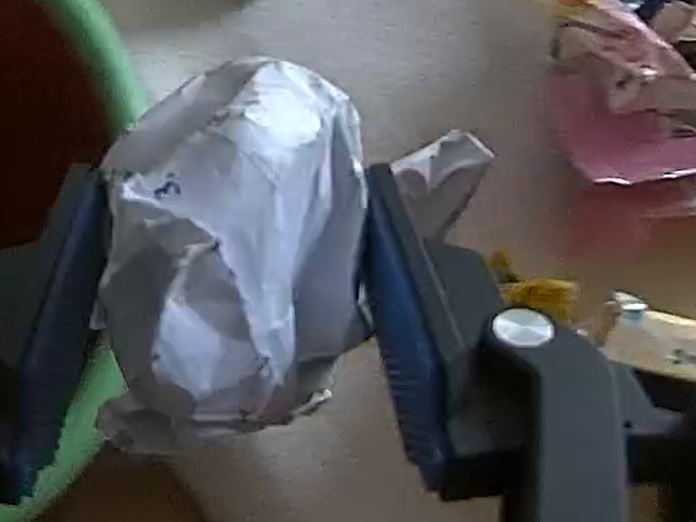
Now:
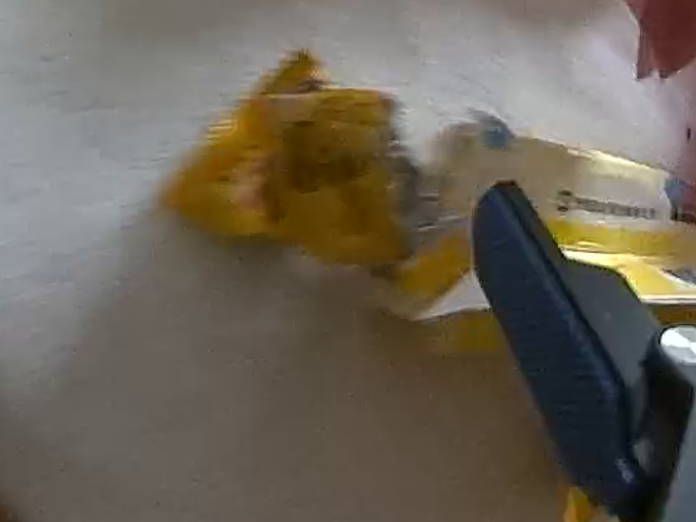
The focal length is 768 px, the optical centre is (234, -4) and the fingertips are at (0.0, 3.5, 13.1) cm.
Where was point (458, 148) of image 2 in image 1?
[607, 322]
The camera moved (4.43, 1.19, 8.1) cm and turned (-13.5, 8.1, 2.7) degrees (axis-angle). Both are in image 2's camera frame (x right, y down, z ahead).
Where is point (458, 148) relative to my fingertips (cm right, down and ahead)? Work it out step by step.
Same point in image 1: (607, 322)
Lens distortion: too large to triangulate
Depth by eye ≈ 17.6 cm
Right of the camera ≈ 5.4 cm
Down from the camera ≈ 3.6 cm
From the fingertips = (right, down, depth) − fingertips = (5.4, 3.6, 17.6) − (0.0, 3.5, 13.1) = (5.4, 0.1, 4.5) cm
If I closed now, would that point be between the fingertips? no
